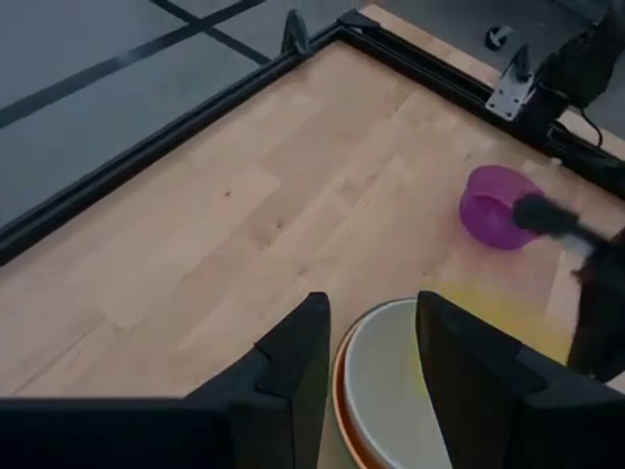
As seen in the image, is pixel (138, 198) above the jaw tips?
Yes.

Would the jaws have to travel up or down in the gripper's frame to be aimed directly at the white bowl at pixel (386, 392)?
Shift down.

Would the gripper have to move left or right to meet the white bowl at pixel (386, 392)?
The white bowl at pixel (386, 392)? right.

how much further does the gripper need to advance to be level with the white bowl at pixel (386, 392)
Estimated 168 millimetres.

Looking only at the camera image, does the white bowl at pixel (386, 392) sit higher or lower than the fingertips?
In the camera image, the white bowl at pixel (386, 392) appears lower than the fingertips.

